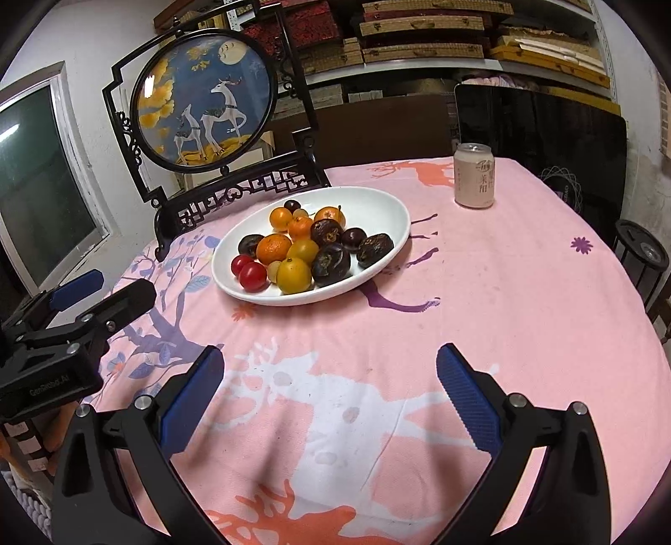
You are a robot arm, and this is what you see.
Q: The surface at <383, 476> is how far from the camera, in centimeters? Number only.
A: 12.0
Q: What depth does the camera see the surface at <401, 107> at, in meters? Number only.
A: 0.894
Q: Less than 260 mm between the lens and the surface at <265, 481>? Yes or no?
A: Yes.
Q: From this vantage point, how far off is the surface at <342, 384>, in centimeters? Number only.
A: 18.2
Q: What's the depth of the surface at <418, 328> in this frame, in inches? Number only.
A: 8.1
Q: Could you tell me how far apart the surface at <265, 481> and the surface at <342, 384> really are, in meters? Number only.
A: 0.095
